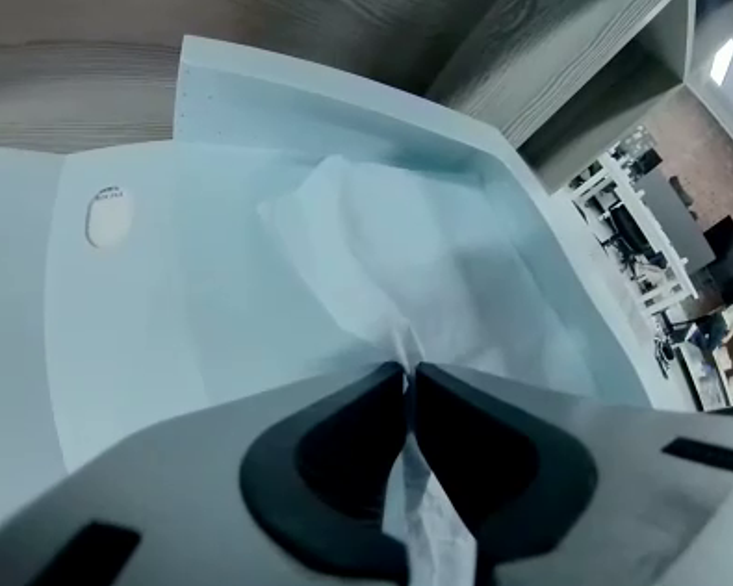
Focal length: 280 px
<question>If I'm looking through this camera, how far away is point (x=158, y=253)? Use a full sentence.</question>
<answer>Relative to the camera, point (x=158, y=253) sits at a depth of 127 millimetres.</answer>
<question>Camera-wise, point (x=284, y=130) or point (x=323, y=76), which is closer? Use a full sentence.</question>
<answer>For point (x=284, y=130) versus point (x=323, y=76), closer to the camera is point (x=323, y=76).</answer>
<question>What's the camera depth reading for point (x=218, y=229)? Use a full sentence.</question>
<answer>Judging by eye, point (x=218, y=229) is 137 millimetres from the camera.</answer>
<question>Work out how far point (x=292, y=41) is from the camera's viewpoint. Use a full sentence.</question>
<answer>From where the picture was taken, point (x=292, y=41) is about 174 millimetres away.</answer>
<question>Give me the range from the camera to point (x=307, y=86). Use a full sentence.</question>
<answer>Relative to the camera, point (x=307, y=86) sits at a depth of 101 millimetres.</answer>
